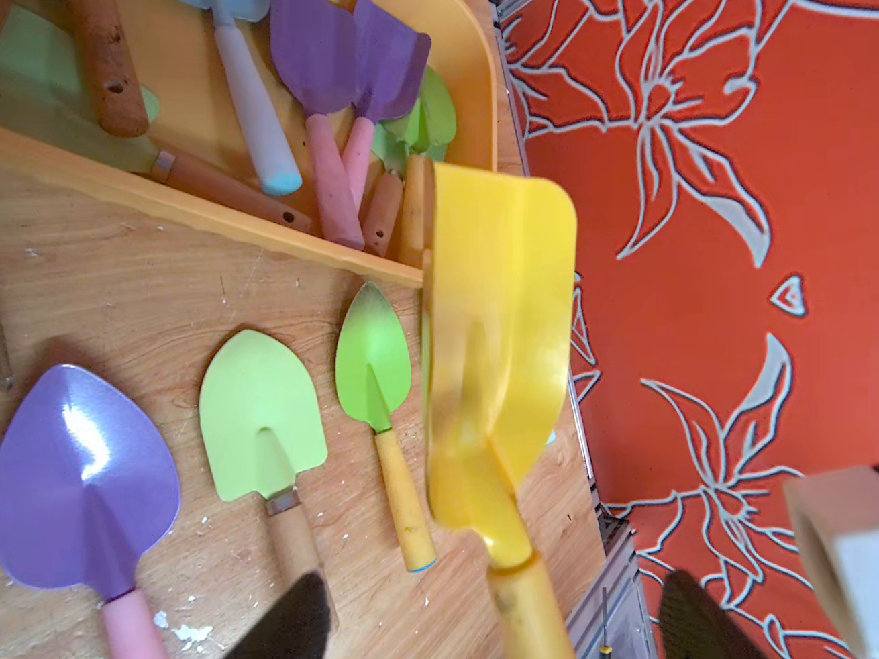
the storage box at (229, 217) lateral offset:
left by 13 cm
the storage box at (229, 217) distance from viewpoint:
23 cm
